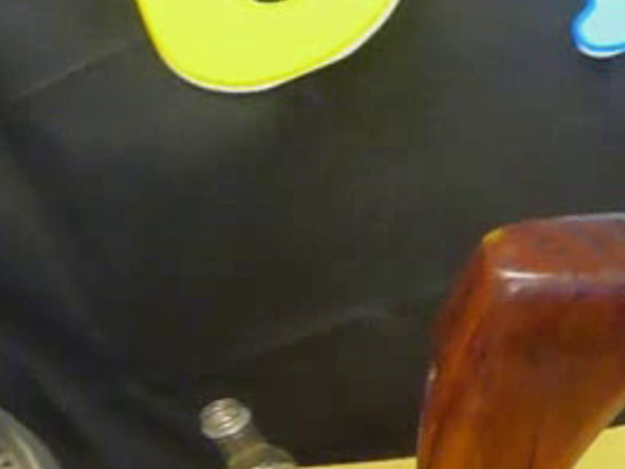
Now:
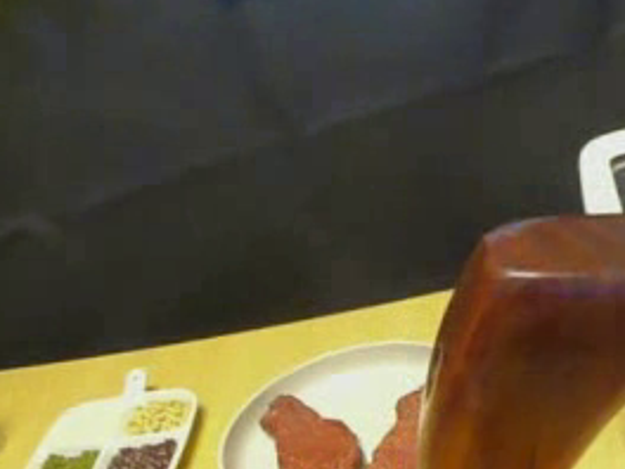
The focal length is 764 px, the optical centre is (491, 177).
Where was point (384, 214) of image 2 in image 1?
out of view
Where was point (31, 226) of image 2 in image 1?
[374, 313]
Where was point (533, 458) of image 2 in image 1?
on the gripper
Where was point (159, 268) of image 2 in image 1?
hidden
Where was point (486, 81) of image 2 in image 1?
out of view
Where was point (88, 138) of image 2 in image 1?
[445, 219]
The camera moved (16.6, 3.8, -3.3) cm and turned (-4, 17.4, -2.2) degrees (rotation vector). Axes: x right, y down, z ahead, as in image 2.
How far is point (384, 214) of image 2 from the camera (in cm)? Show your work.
Same point in image 1: out of view, so can't triangulate
Estimated depth ≈ 82.7 cm
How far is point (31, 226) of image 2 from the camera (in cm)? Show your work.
Same point in image 1: (374, 313)
Lens distortion: too large to triangulate
Estimated depth ≈ 76.3 cm
